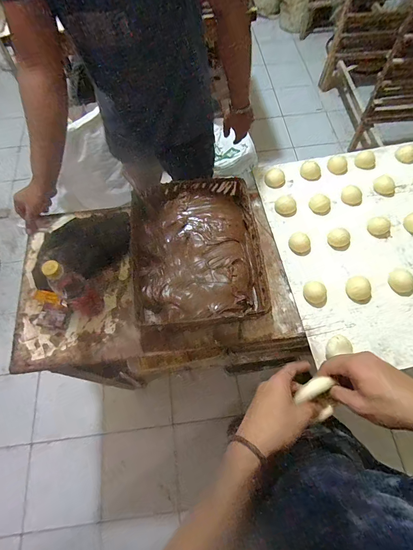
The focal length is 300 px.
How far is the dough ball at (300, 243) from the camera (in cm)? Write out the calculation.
Edge pixels: (299, 231), (299, 255)
Actual size ~ 5.6 cm
Size in pixels = 255 - 231 = 24 px
Distance from the camera = focal length * actual size / size in pixels = 300 * 5.6 / 24 = 70.0 cm
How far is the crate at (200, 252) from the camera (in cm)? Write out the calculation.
Edge pixels: (200, 180), (200, 324)
Actual size ~ 33.2 cm
Size in pixels = 324 - 180 = 144 px
Distance from the camera = focal length * actual size / size in pixels = 300 * 33.2 / 144 = 69.2 cm
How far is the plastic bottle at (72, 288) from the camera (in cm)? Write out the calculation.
Edge pixels: (40, 268), (103, 308)
Actual size ~ 14.6 cm
Size in pixels = sqrt((103 - 40)**2 + (308 - 268)**2) = 75 px
Distance from the camera = focal length * actual size / size in pixels = 300 * 14.6 / 75 = 58.4 cm
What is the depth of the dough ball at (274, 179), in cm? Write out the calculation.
Edge pixels: (264, 178), (285, 178)
Actual size ~ 5.6 cm
Size in pixels = 285 - 264 = 21 px
Distance from the camera = focal length * actual size / size in pixels = 300 * 5.6 / 21 = 80.0 cm
